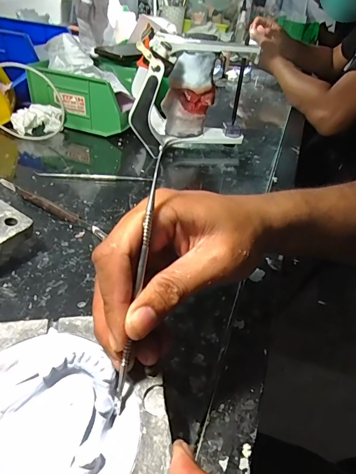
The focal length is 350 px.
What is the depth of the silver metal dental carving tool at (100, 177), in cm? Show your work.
Edge pixels: (35, 174), (151, 180)
Actual span across the line of sight: about 15.1 cm
Apparent span = sqrt((151 - 35)^2 + (180 - 174)^2) = 116 px
Distance = focal length * actual span / apparent span = 350 * 15.1 / 116 = 45.6 cm
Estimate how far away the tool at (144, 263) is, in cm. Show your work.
Edge pixels: (161, 146), (116, 414)
Actual span across the line of sight: about 14.6 cm
Apparent span = sqrt((161 - 116)^2 + (414 - 146)^2) = 272 px
Distance = focal length * actual span / apparent span = 350 * 14.6 / 272 = 18.8 cm
